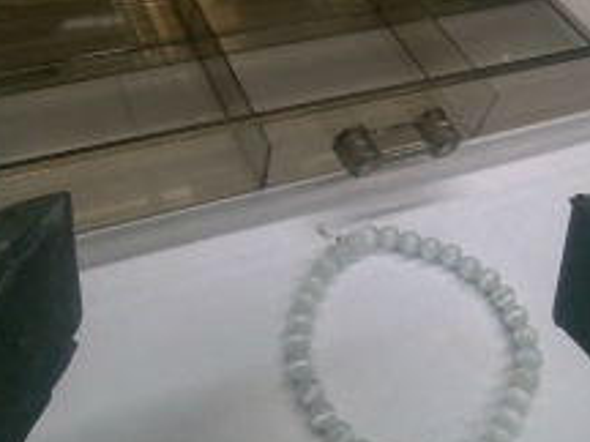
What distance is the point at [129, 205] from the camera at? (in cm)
14.8 centimeters
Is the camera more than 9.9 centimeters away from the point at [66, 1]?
yes
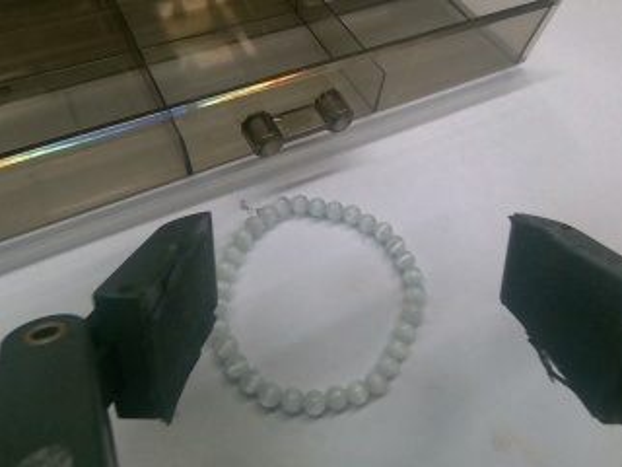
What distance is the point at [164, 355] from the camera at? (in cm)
6.8 centimeters
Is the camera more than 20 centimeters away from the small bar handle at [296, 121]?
no
